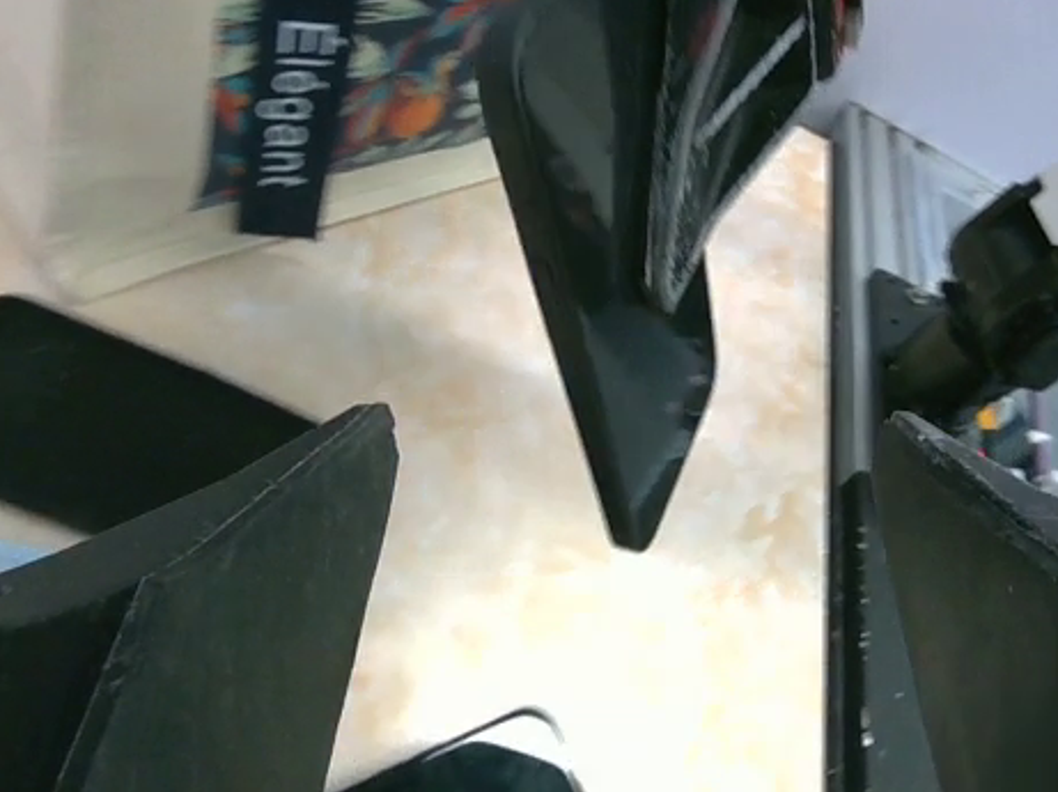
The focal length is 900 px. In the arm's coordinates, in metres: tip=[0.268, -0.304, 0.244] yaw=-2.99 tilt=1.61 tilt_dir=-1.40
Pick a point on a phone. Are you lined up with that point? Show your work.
Phone: pixel (37, 409)
Where the gripper would land if lowered vertically: (366, 785)
Offset right in the picture ≈ -0.144 m
Offset up in the picture ≈ 0.108 m
Picture right, in the arm's axes = (cos(yaw), sin(yaw)) = (cos(-2.99), sin(-2.99)) = (-0.989, -0.151)
Picture up, in the arm's axes = (-sin(yaw), cos(yaw)) = (0.151, -0.989)
Move = offset right * picture right + offset up * picture up = -0.144 * (-0.989, -0.151) + 0.108 * (0.151, -0.989) = (0.159, -0.085) m
Target = tip + move = (0.268, -0.304) + (0.159, -0.085) = (0.427, -0.389) m
Length of the move = sqrt(0.159^2 + (-0.085)^2) = 0.180 m
Lined up (within 0.02 m)? 0.180 >= 0.02, so no
